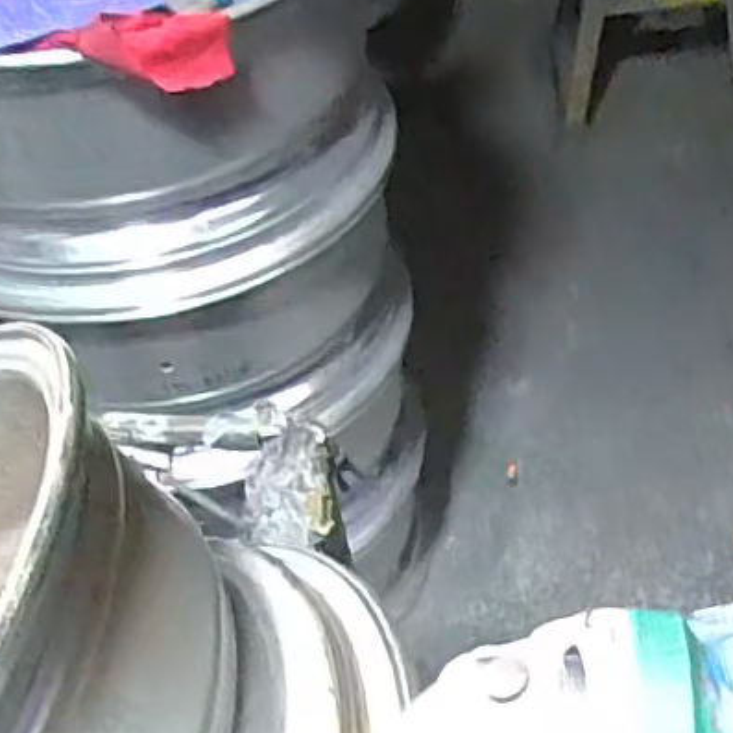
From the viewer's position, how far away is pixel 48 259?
0.855 meters

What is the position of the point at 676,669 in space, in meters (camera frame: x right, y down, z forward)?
(0.096, 0.094, 0.301)

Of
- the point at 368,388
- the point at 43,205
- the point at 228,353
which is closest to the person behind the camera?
the point at 43,205

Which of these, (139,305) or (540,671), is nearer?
(540,671)

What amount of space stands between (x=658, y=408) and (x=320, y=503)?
0.978 meters

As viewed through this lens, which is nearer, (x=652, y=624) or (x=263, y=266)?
(x=652, y=624)

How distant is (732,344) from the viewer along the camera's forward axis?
4.979ft

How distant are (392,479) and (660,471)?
1.465ft

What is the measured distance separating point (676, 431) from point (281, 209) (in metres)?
0.817

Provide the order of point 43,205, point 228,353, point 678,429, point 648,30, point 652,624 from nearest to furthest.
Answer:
point 652,624
point 43,205
point 228,353
point 678,429
point 648,30

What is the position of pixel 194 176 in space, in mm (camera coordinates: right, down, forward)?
(-129, -143, 832)

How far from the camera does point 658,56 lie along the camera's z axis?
72.88 inches

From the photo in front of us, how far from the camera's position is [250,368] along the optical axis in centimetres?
95.6

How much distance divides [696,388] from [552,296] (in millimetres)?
258

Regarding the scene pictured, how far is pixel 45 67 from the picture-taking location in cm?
73.4

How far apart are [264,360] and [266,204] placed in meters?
0.153

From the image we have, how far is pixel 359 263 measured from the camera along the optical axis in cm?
97.1

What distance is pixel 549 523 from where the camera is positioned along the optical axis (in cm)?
140.1

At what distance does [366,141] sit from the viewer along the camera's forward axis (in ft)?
3.022

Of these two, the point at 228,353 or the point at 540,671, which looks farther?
the point at 228,353

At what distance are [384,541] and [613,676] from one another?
3.176 feet

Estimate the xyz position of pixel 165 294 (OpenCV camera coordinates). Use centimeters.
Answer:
(-16.2, -5.5, 87.4)

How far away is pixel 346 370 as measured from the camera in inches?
41.65
